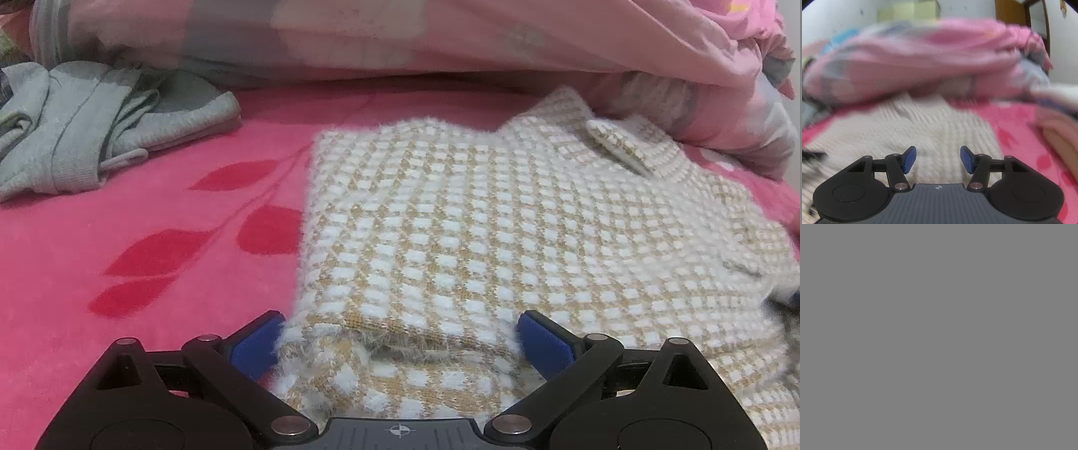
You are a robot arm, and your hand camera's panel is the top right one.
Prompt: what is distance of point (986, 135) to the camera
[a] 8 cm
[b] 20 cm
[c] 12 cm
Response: b

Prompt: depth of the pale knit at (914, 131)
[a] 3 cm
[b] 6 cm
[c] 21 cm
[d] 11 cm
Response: c

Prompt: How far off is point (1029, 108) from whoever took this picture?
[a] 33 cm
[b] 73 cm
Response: a

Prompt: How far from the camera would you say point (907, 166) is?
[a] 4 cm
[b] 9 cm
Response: b

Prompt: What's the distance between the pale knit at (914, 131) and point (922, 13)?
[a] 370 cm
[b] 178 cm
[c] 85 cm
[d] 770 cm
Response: b

